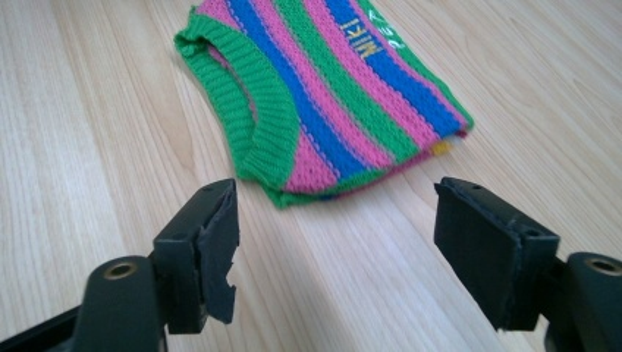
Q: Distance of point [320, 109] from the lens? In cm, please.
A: 17.7 centimeters.
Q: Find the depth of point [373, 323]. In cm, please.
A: 14.8 centimeters.
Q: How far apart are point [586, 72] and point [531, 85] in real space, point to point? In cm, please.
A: 6.4 centimeters.
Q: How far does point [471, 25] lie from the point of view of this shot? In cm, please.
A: 26.6 centimeters.
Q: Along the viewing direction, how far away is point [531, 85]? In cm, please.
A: 24.4 centimeters.
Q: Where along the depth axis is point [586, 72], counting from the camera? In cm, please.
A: 26.3 centimeters.
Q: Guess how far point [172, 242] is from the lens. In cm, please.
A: 6.4 centimeters.
